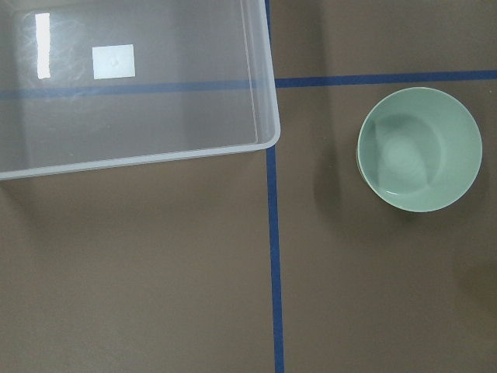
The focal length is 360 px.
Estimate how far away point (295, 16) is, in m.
0.386
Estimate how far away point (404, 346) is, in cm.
38.9
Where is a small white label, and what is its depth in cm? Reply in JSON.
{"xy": [112, 60], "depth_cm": 38.7}
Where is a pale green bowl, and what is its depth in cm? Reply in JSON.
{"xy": [420, 141], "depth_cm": 38.7}
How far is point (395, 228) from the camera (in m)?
0.389
